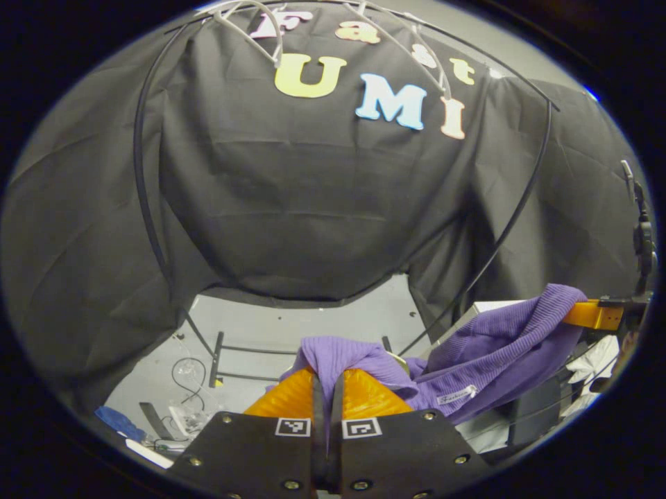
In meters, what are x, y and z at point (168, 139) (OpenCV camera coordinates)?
(-0.740, -0.580, 0.675)

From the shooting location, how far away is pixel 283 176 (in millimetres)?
938

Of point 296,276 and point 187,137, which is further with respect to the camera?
point 296,276

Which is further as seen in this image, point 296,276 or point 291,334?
point 296,276

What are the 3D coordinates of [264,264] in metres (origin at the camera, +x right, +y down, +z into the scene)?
(-0.370, 0.092, 1.152)

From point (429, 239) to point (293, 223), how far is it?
0.925m

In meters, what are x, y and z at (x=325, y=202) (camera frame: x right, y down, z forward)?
(-0.037, -0.261, 1.043)

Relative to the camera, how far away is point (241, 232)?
1.028 metres

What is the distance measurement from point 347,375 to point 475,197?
4.361 feet

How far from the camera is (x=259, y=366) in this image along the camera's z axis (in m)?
0.838

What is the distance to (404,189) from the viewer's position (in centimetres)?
109.9

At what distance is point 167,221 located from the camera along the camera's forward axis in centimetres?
84.9

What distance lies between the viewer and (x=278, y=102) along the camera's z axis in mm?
748

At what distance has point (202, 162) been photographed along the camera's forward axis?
80.4 cm

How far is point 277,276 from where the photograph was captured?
47.08 inches

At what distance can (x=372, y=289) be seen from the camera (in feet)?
4.748

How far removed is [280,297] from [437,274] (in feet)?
3.527

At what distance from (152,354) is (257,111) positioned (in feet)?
4.726

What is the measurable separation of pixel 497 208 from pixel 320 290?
1.129 m

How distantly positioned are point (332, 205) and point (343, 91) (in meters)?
0.660
